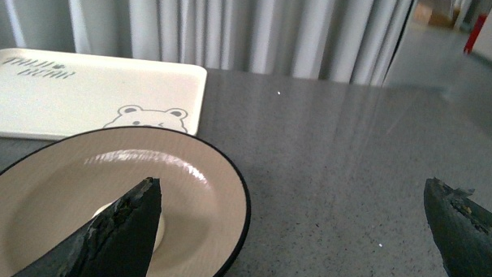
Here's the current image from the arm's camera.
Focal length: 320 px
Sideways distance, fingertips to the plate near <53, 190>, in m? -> Centering the tool tip on the plate near <53, 190> calls for a sideways translation of 0.201 m left.
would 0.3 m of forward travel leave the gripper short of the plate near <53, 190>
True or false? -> False.
